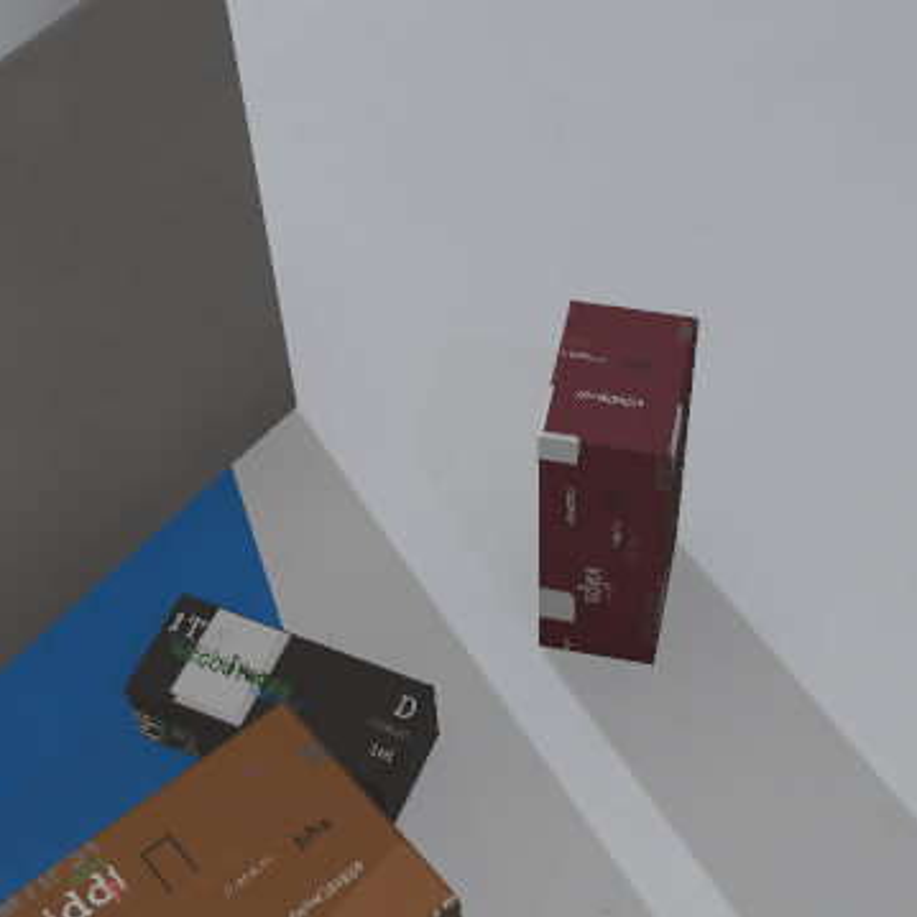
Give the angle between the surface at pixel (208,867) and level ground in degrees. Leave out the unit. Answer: 0
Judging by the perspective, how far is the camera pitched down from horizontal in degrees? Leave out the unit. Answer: 54
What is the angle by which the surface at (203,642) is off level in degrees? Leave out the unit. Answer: 0
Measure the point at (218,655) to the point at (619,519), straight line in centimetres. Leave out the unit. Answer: 8.9
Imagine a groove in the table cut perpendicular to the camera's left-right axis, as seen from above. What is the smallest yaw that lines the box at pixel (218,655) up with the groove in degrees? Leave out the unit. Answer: 63
